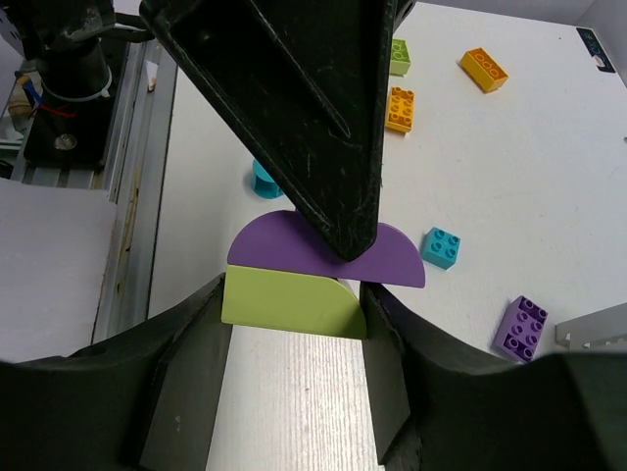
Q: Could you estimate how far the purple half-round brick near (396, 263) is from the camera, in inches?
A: The purple half-round brick near (396, 263) sits about 4.8 in away.
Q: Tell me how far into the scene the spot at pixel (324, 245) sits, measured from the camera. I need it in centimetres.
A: Its depth is about 12.4 cm.
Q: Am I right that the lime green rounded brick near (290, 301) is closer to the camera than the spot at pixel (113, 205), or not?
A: Yes.
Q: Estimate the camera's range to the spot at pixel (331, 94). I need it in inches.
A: The camera is 4.3 in from the spot at pixel (331, 94).
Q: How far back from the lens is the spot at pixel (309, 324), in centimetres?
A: The spot at pixel (309, 324) sits about 12.3 cm away.
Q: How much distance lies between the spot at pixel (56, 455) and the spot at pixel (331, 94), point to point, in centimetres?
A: About 9.9 cm.
